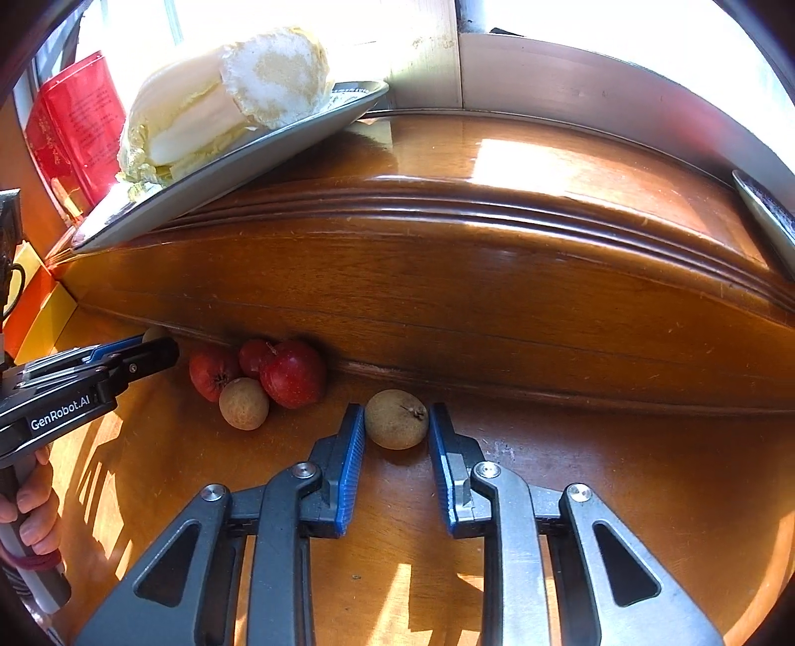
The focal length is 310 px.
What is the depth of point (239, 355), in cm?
14.9
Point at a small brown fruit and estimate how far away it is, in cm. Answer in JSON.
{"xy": [396, 418], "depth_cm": 10.9}
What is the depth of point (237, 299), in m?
0.135
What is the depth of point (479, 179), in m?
0.078
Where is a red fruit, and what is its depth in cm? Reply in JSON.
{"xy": [293, 375], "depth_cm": 13.0}
